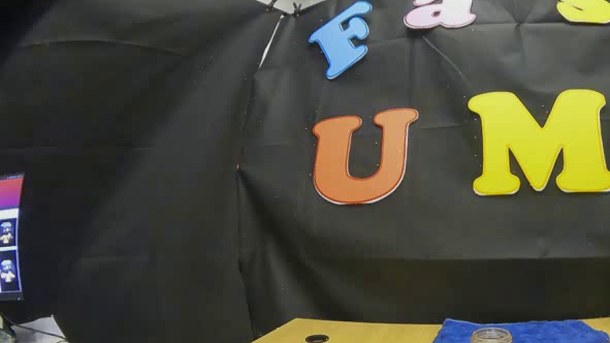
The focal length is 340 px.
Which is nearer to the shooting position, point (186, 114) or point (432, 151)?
point (432, 151)

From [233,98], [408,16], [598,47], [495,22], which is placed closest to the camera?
[598,47]

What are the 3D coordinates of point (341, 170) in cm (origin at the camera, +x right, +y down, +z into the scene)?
(7.7, 0.0, 70.0)

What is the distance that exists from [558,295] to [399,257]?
1.036 ft

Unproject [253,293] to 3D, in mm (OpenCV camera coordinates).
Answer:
(-140, 310, 727)

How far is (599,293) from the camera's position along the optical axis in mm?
355

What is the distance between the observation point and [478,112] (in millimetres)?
576

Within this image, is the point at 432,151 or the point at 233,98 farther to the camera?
the point at 233,98

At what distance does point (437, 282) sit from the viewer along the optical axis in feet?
1.728

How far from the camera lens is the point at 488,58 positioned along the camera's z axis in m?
0.600

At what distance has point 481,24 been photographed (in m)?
0.639

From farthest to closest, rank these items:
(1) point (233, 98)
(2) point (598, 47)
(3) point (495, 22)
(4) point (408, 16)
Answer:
(1) point (233, 98)
(4) point (408, 16)
(3) point (495, 22)
(2) point (598, 47)

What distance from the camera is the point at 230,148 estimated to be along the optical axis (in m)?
0.859

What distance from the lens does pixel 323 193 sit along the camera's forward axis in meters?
0.703

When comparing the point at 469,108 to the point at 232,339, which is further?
the point at 232,339

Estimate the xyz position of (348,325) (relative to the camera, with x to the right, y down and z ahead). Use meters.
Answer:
(0.067, 0.337, 0.569)

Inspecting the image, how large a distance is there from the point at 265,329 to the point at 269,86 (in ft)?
2.332

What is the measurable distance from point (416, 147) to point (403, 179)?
80mm

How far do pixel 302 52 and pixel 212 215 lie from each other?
21.65 inches

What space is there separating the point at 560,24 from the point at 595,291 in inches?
27.43

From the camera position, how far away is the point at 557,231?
428 millimetres

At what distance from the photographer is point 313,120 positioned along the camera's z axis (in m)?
0.795

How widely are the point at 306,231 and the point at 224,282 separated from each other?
25.2 cm
